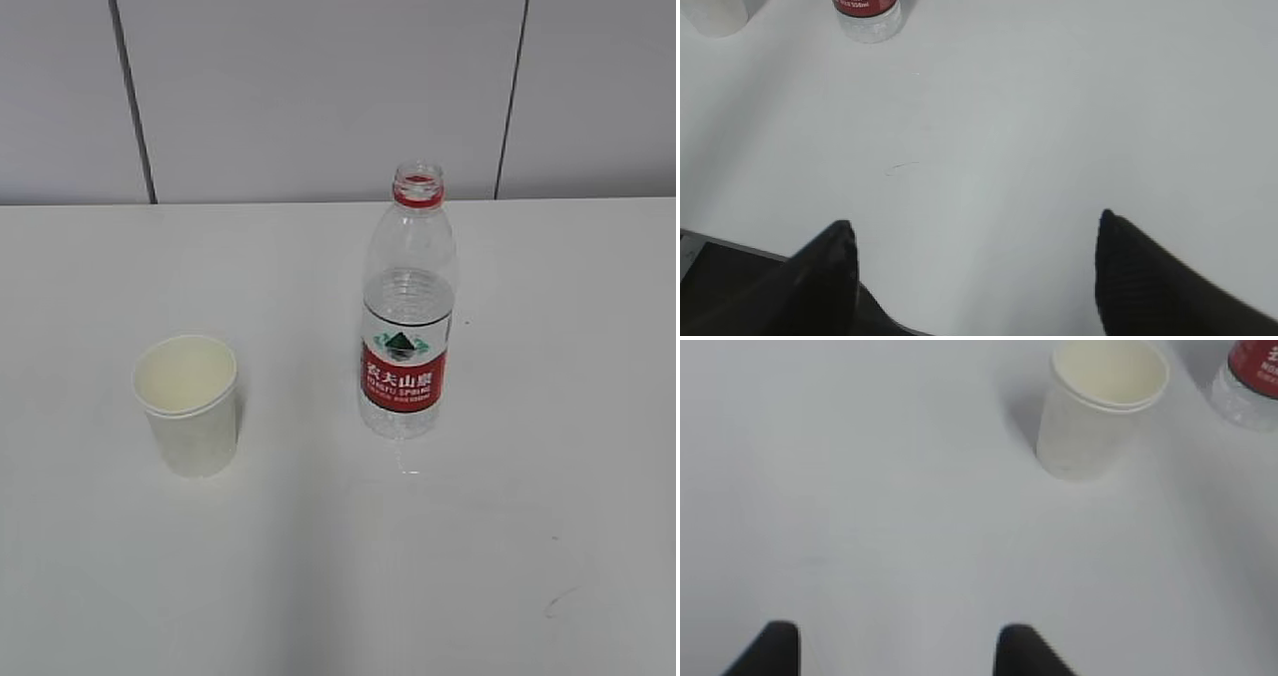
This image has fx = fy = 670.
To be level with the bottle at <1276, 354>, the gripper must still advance 347 mm.
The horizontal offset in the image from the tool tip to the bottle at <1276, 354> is 251 mm to the right.
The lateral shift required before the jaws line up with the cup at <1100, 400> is 119 mm to the right.
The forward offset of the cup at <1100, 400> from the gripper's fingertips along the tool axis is 283 mm.
